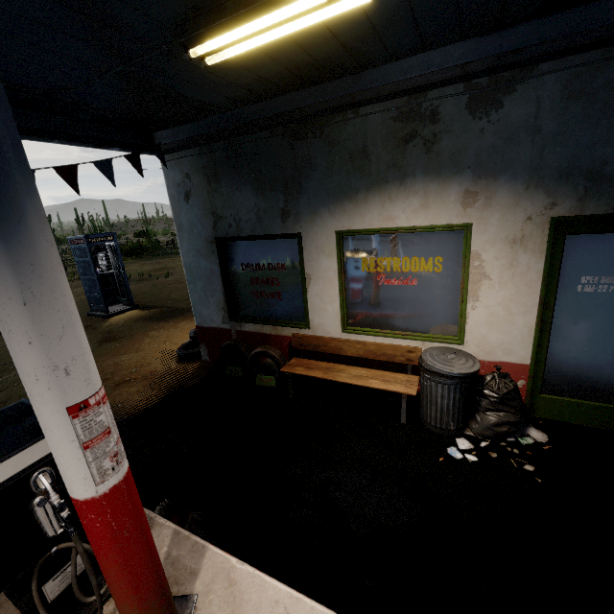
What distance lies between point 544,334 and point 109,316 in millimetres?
11452

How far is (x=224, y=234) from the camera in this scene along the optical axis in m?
5.35

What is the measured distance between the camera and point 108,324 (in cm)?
953

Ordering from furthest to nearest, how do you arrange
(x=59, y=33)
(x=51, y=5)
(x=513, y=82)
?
(x=513, y=82) → (x=59, y=33) → (x=51, y=5)

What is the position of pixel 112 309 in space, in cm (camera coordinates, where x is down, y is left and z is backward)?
(8, 675, -1066)

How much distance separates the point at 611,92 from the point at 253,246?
4512mm

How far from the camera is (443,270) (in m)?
3.99

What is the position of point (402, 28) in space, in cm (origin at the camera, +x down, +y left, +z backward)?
(-246, -84, -271)

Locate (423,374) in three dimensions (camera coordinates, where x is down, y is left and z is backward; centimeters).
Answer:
(85, -146, -385)

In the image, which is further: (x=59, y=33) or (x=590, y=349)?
(x=590, y=349)

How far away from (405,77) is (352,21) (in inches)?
41.6

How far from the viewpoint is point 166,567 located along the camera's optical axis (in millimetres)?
2498

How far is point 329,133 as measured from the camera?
4.05 meters

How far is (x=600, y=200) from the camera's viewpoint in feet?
10.1

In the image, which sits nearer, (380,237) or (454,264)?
(454,264)

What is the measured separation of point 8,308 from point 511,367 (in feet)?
15.6

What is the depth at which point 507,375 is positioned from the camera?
3.79 meters

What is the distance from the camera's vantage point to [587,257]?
3.33 m

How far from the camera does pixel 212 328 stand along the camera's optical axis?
6238 mm

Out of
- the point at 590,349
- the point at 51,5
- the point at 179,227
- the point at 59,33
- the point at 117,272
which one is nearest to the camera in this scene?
the point at 51,5

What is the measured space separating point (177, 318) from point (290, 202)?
253 inches

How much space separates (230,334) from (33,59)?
4409 millimetres

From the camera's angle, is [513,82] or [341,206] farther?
[341,206]
